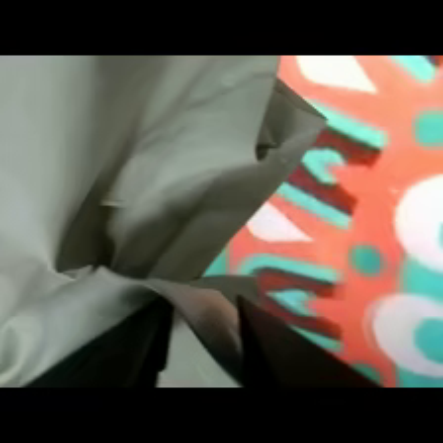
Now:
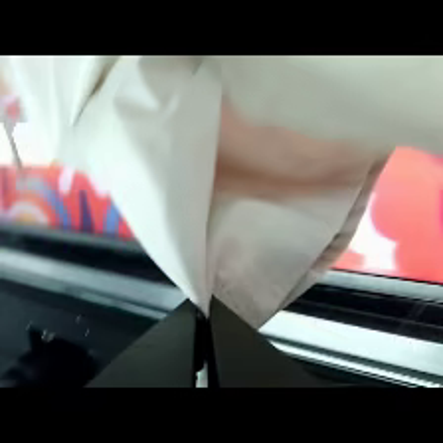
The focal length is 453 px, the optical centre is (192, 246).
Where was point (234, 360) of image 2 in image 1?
on the gripper
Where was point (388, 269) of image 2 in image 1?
out of view
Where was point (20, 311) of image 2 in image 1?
out of view
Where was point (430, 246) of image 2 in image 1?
out of view
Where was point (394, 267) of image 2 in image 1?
out of view
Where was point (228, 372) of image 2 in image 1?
on the gripper
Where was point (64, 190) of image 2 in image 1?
out of view
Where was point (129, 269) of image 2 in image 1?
out of view
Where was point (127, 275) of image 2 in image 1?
out of view
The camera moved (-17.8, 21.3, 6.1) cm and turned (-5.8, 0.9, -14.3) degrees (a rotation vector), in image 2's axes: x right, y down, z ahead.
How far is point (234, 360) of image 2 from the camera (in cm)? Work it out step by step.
In image 1: it moves with the camera, so can't triangulate
Depth ≈ 11.1 cm
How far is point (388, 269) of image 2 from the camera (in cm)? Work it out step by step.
In image 1: out of view, so can't triangulate
Depth ≈ 33.7 cm
